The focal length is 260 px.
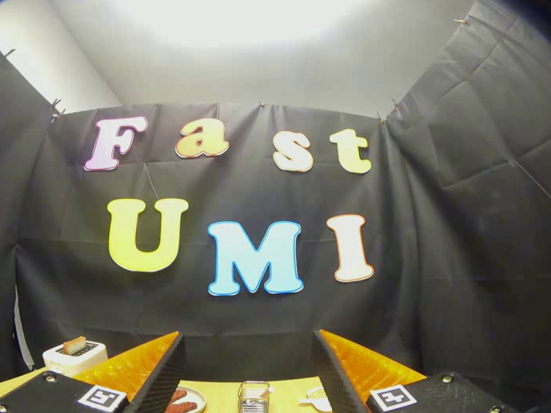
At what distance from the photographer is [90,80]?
1.899 m

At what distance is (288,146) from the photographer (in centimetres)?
108.5

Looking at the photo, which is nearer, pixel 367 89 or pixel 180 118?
pixel 180 118

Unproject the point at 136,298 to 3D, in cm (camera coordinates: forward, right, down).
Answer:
(78.6, -50.3, 37.4)

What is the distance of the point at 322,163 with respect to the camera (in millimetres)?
1071

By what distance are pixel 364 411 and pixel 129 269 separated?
970mm

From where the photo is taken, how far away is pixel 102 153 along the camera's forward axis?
39.90 inches

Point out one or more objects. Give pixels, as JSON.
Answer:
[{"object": "glass cup", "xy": [253, 400]}]

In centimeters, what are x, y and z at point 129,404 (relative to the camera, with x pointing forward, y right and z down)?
(5.3, -5.0, 7.9)

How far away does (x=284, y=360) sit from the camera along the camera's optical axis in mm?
751

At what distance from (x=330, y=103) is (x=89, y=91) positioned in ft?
8.139

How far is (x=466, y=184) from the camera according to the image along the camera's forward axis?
69.6cm

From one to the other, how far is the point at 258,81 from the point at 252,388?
8.641ft

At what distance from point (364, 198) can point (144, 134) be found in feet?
3.402

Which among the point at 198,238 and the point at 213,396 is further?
the point at 198,238

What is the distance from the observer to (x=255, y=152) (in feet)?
3.474

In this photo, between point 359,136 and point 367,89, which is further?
point 367,89

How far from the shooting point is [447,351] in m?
0.576
